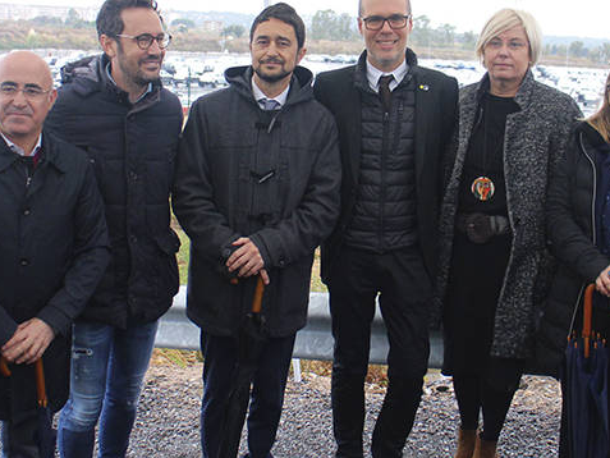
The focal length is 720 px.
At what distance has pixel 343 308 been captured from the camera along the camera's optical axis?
10.5 ft

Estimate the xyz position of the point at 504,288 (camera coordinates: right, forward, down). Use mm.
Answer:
(860, 3097, 255)

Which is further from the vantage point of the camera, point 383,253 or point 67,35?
point 67,35

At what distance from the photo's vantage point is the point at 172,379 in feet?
14.8

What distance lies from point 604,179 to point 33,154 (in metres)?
2.24

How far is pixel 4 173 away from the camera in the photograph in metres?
2.50

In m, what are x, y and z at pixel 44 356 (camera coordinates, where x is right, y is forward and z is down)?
(-0.97, 2.67, 0.47)

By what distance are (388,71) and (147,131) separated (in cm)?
107

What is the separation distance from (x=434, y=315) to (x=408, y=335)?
169 millimetres

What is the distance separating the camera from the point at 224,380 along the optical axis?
3.08 metres

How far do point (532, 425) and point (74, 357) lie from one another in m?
2.50

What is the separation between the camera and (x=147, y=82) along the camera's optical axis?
288 cm

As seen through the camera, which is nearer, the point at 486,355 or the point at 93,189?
the point at 93,189

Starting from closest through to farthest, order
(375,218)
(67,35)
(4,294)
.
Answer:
(4,294) → (375,218) → (67,35)

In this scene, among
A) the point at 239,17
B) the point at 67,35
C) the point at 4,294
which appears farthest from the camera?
the point at 67,35

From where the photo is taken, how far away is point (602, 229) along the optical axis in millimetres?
2938

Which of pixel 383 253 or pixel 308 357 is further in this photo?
pixel 308 357

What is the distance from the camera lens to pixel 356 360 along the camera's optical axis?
3229mm

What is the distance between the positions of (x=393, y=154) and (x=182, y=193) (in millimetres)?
909

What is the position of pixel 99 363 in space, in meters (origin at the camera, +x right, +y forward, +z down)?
(-0.84, 2.93, 0.55)

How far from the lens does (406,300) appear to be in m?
3.10

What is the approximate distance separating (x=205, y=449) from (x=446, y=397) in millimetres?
1775

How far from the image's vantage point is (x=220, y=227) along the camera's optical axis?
9.41ft
